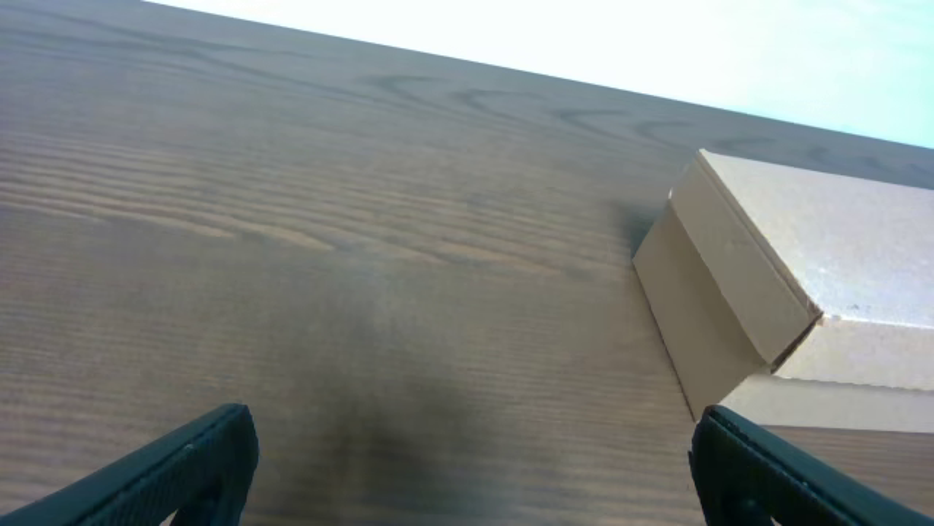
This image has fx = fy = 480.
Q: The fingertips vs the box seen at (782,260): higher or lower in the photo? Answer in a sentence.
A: The fingertips are lower in the photo.
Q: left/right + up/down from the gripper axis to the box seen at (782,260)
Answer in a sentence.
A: Shift 14.7 cm right and 2.3 cm down.
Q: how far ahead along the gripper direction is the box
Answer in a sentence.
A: It's 12.8 cm.
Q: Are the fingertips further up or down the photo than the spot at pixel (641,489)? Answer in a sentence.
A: In the photo, the fingertips appear further up.
